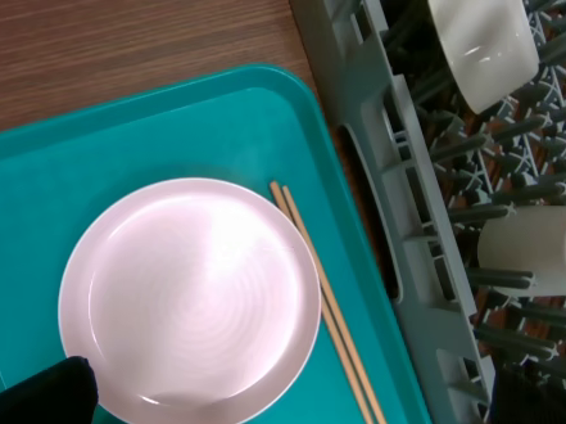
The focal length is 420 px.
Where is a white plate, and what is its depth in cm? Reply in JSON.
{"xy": [189, 314], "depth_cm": 31.8}
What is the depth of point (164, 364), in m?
0.312
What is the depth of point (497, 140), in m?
0.376
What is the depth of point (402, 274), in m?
0.324
